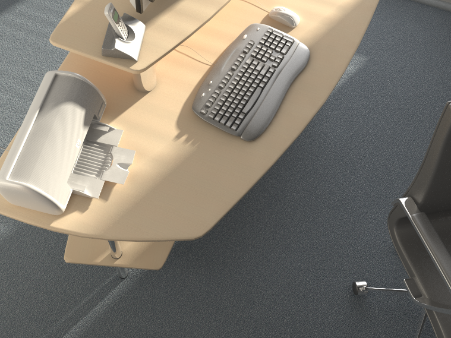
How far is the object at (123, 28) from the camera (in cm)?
165.4
